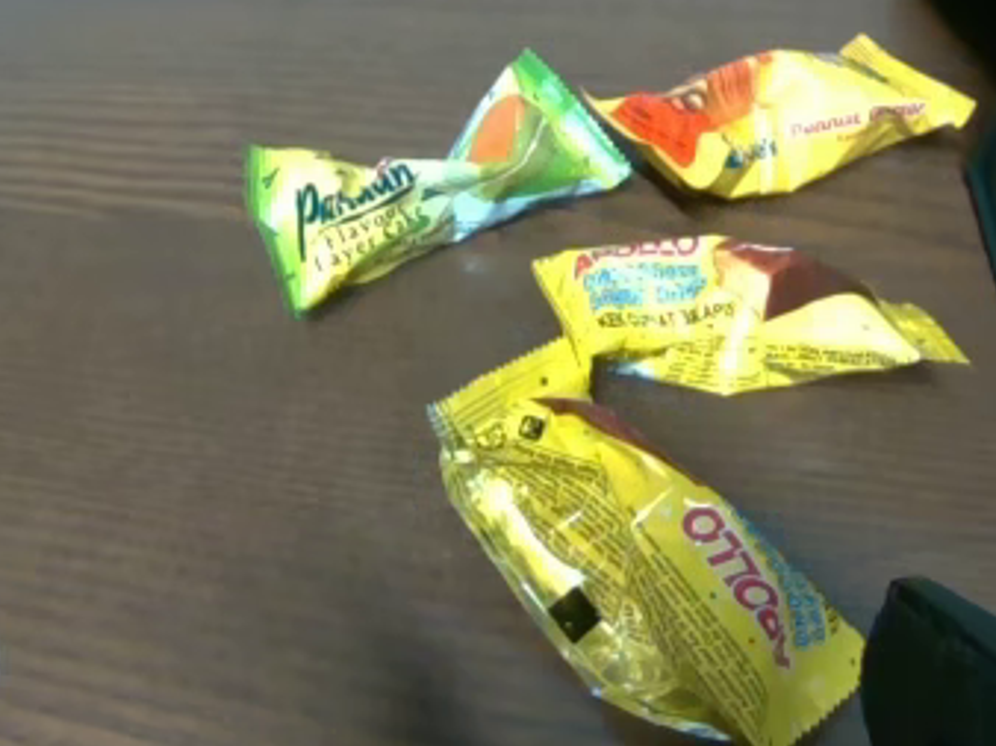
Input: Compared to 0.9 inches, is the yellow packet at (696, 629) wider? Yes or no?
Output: yes
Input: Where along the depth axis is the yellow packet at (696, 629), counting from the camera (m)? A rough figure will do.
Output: ~0.20 meters
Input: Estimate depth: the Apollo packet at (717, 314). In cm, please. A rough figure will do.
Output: ~27 centimeters
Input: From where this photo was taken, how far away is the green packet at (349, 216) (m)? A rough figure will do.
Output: ~0.29 meters
